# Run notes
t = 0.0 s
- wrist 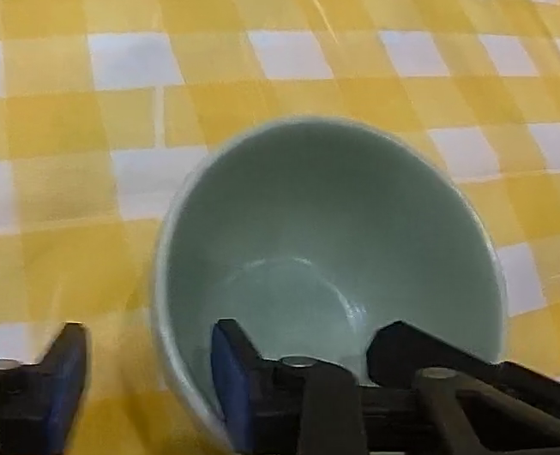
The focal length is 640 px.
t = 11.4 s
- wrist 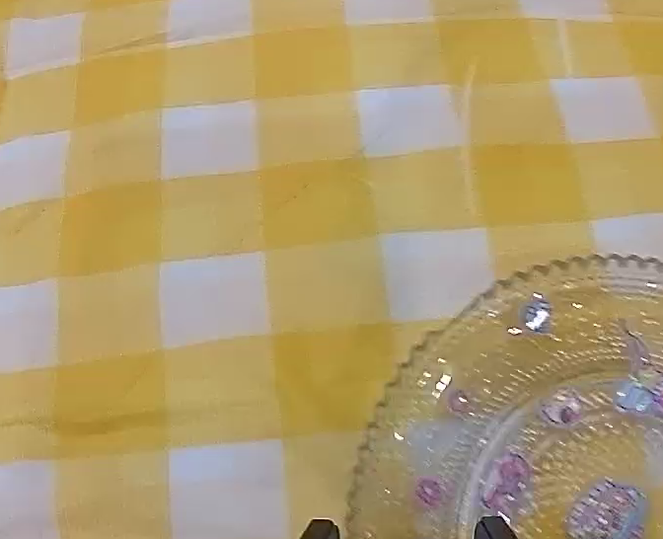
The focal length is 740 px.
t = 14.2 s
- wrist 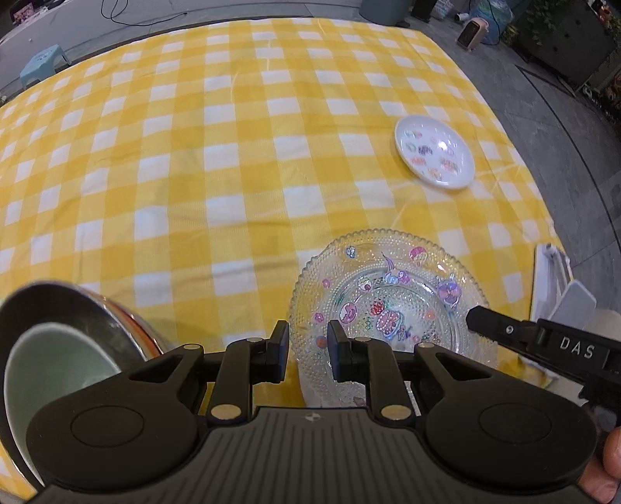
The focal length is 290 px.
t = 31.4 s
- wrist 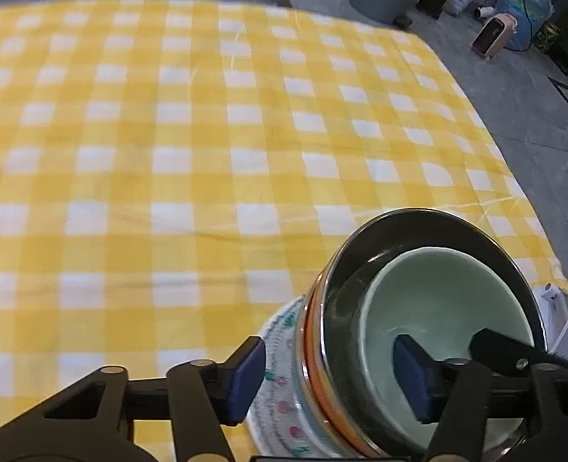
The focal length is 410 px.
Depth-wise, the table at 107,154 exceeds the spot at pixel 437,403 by 21.2 centimeters.
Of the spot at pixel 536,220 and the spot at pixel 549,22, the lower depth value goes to the spot at pixel 536,220.
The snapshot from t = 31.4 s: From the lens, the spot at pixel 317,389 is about 14.0 centimeters away.
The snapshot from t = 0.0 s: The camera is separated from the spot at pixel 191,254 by 16.7 centimeters.
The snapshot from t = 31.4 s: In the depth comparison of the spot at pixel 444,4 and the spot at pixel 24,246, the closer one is the spot at pixel 24,246.
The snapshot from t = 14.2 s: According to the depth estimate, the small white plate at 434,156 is 27.2 centimeters from the camera.
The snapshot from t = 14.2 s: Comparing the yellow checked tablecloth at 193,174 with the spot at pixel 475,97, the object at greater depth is the spot at pixel 475,97.
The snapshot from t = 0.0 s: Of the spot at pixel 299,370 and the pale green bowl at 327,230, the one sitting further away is the pale green bowl at 327,230.
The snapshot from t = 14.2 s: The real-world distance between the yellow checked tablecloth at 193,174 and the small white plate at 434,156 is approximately 23.7 centimeters.
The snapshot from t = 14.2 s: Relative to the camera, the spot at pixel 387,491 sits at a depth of 3.7 centimeters.
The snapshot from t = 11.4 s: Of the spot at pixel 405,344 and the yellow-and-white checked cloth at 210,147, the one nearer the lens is the spot at pixel 405,344.
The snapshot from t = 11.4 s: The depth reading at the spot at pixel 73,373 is 19.9 centimeters.
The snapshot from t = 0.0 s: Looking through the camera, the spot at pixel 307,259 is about 19.3 centimeters away.
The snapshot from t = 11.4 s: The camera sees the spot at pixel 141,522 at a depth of 18.0 centimeters.
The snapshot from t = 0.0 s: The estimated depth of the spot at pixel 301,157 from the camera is 17.6 centimeters.
